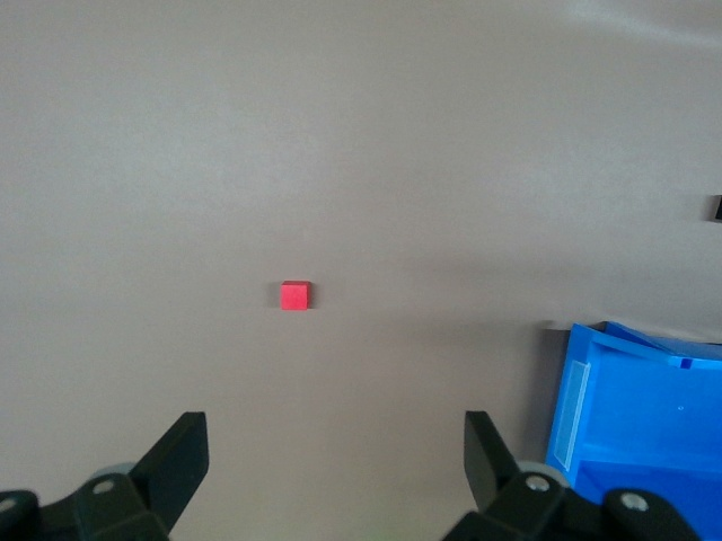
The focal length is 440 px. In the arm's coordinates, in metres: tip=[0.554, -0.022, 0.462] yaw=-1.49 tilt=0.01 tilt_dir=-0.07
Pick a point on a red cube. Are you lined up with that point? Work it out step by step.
Red cube: pixel (295, 292)
Spot straight below the gripper: (357, 294)
Error right in the image ≈ -0.085 m
Error up in the image ≈ 0.008 m
Image right, in the arm's axes = (cos(yaw), sin(yaw)) = (cos(-1.49), sin(-1.49)) = (0.081, -0.997)
Image up, in the arm's axes = (-sin(yaw), cos(yaw)) = (0.997, 0.081)
Move = error right × image right + error up × image up = -0.085 × (0.081, -0.997) + 0.008 × (0.997, 0.081) = (0.001, 0.085) m
Target = tip + move = (0.554, -0.022) + (0.001, 0.085) = (0.555, 0.063) m
Length of the move = √(0.001² + 0.085²) = 0.085 m
Lined up (within 0.02 m)? 0.085 ≥ 0.02, so no
